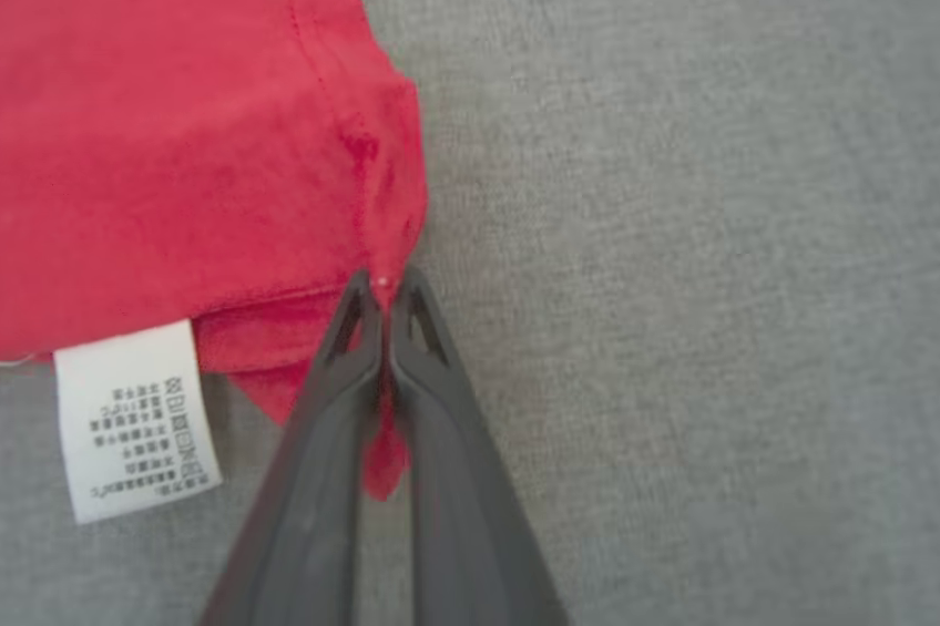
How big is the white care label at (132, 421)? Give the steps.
Physical span ≈ 3.1 cm
Endpoints: (115, 341), (150, 506)
Span in pixels = √((150 - 115)² + (506 - 341)²) = 169 px
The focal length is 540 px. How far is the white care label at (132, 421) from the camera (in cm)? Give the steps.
Distance from the camera = focal length × physical span / span in pixels = 540 × 3.1 / 169 = 9.9 cm
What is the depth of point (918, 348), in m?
0.106
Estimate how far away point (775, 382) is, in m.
0.105
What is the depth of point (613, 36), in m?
0.128
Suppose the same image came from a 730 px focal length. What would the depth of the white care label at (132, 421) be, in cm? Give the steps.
Distance from the camera = focal length × physical span / span in pixels = 730 × 3.1 / 169 = 13.4 cm
